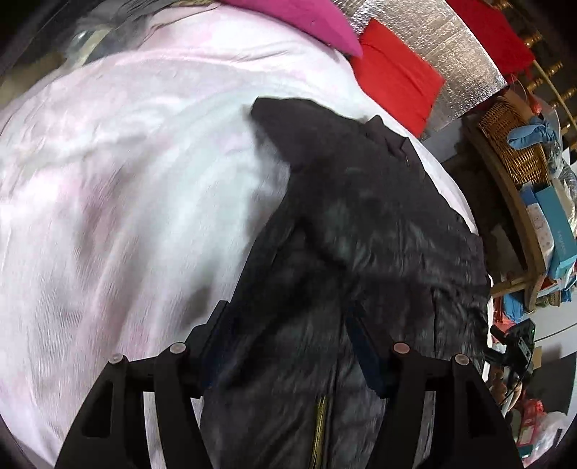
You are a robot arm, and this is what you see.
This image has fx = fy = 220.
Prompt: depth from camera for pixel 320,244
Response: 16.9 cm

Prompt: How far away from the viewer does pixel 283,397 sit?
Response: 12.2 cm

Prompt: Say the depth of pixel 442,343.
Response: 21.3 cm

